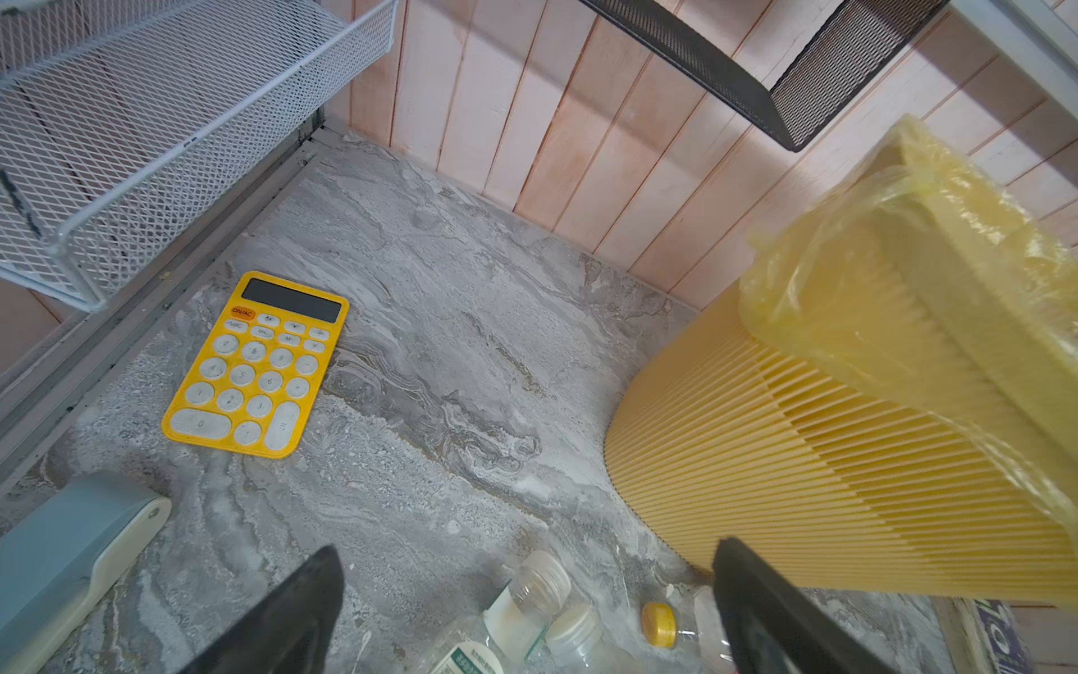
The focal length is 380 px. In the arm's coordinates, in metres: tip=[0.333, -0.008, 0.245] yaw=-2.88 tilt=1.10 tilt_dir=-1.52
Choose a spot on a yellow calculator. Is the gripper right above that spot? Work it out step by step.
Yellow calculator: pixel (257, 364)
Where the gripper would land: (403, 603)
Gap right in the picture ≈ -0.139 m
Gap up in the picture ≈ 0.149 m
Picture right, in the arm's axes = (cos(yaw), sin(yaw)) = (cos(-2.88), sin(-2.88)) = (-0.966, -0.259)
Picture up, in the arm's axes = (-sin(yaw), cos(yaw)) = (0.259, -0.966)
Move = gap right × picture right + gap up × picture up = -0.139 × (-0.966, -0.259) + 0.149 × (0.259, -0.966) = (0.173, -0.108) m
Target = tip + move = (0.333, -0.008) + (0.173, -0.108) = (0.506, -0.116) m
Distance to move = √(0.173² + (-0.108)²) = 0.204 m
Lined up (within 0.02 m)? 0.204 ≥ 0.02, so no
